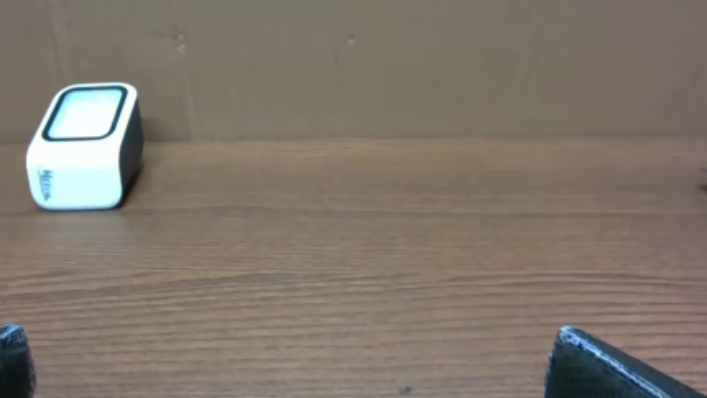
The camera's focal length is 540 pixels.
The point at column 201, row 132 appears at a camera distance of 0.63 meters.
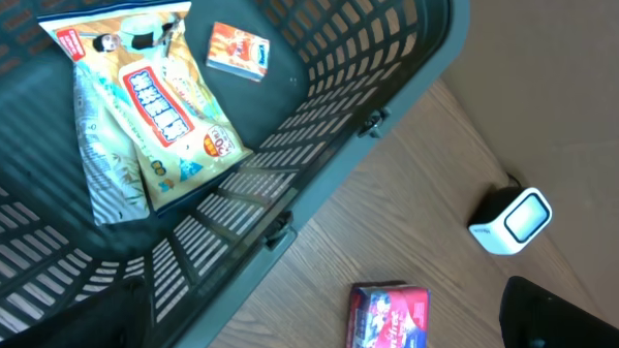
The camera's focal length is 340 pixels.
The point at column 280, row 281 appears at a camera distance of 0.49 meters.
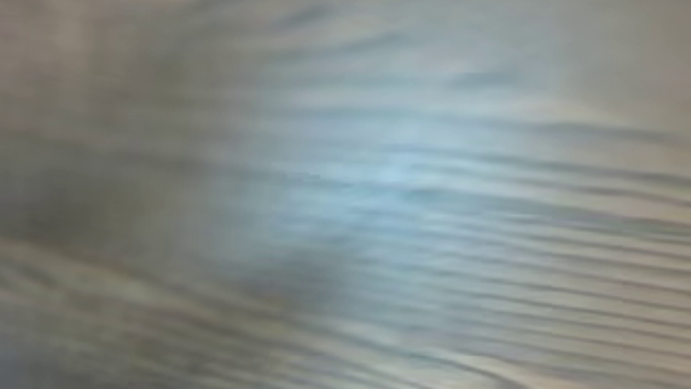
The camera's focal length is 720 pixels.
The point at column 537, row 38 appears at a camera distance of 0.27 meters.
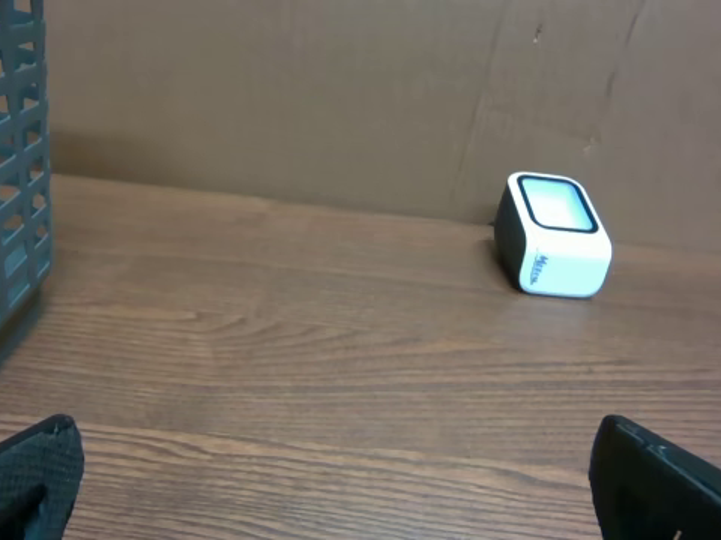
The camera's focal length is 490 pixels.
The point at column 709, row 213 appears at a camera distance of 0.65 meters.
